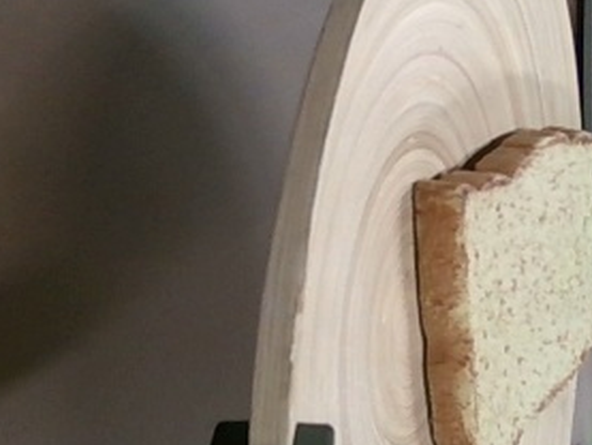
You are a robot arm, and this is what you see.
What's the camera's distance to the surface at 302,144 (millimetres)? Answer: 155 millimetres
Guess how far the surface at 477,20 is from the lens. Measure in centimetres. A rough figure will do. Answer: 28 centimetres
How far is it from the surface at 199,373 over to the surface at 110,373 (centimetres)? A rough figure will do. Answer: 5 centimetres
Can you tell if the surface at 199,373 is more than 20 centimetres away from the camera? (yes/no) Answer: Yes
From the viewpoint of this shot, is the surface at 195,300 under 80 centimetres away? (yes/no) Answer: Yes
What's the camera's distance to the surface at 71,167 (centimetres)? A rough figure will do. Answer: 27 centimetres
